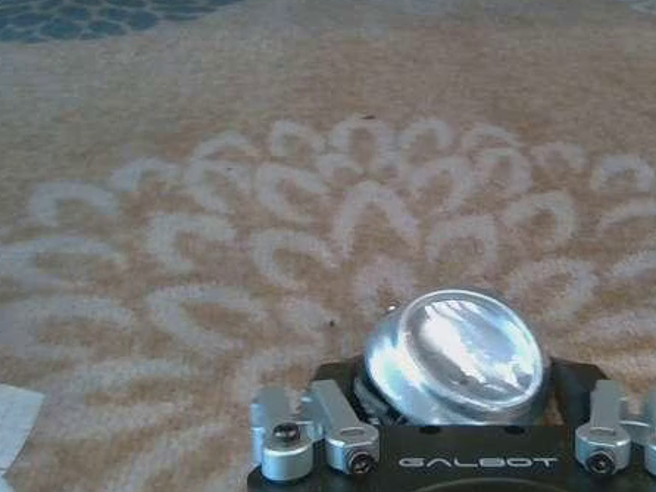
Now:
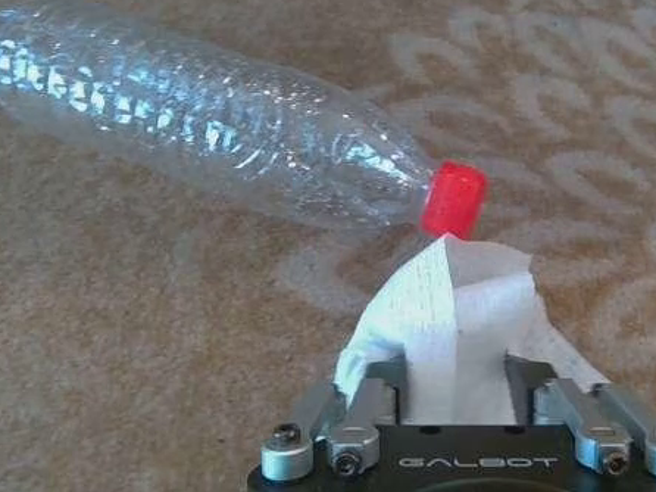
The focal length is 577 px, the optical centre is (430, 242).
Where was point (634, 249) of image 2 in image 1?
[213, 388]
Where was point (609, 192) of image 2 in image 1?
[210, 325]
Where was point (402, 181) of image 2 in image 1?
out of view
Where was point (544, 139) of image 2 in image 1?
[159, 274]
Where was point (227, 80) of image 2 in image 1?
out of view
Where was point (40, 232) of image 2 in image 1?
out of view
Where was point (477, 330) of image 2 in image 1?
out of view
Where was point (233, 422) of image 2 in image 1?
out of view
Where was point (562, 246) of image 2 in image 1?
[115, 390]
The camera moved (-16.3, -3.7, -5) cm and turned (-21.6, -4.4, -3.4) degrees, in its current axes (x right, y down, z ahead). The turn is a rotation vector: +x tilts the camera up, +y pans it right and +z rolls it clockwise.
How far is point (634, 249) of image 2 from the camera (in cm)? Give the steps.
Match in image 1: (213, 388)
Lens distortion: small
Without the rotation = (213, 388) rotated by (21.6, 4.4, 3.4) degrees = (265, 155)
Shift in x = 265 − 634 = -369 px
Pixels from centre = 265 − 430 = -165 px
Depth = (focal length × move right − pixels from centre × move ahead) / shift = (577 × (-16.3) − (-165) × (-5)) / (-369) = (-9405.1 − 825) / (-369) = -10230.1 / (-369) = 27.7 cm
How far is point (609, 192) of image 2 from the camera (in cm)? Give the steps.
Match in image 1: (210, 325)
Lens distortion: small
Without the rotation = (210, 325) rotated by (21.6, 4.4, 3.4) degrees = (258, 93)
Shift in x = 258 − 609 = -351 px
Pixels from centre = 258 − 430 = -172 px
Depth = (focal length × move right − pixels from centre × move ahead) / shift = (577 × (-16.3) − (-172) × (-5)) / (-351) = (-9405.1 − 860) / (-351) = -10265.1 / (-351) = 29.2 cm
